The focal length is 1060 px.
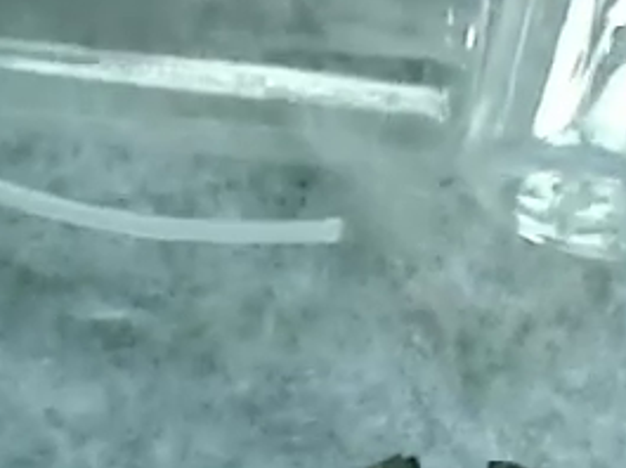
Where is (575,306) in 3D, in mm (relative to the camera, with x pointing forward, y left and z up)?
(166, -42, -11)

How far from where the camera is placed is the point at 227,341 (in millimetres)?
161

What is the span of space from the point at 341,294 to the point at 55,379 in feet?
0.14

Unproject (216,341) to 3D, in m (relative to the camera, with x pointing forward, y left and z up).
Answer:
(0.161, 0.014, -0.016)

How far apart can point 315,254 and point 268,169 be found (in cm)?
1.5

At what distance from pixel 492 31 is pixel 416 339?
54 millimetres

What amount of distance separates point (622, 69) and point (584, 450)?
6.6 centimetres

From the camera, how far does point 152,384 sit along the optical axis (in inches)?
6.24

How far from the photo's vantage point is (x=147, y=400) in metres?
0.16

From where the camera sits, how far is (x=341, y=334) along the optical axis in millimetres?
162

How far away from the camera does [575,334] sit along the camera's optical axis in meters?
0.17

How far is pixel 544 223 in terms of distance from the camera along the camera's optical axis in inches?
6.68

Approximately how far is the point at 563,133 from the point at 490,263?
0.03 meters

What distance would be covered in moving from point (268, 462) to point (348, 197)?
0.04 metres

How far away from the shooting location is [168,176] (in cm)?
16.8

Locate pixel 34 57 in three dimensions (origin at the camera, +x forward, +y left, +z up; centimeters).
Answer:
(17.1, 4.1, 2.6)

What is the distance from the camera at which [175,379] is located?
0.16 m

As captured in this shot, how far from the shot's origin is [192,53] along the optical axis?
17.3cm
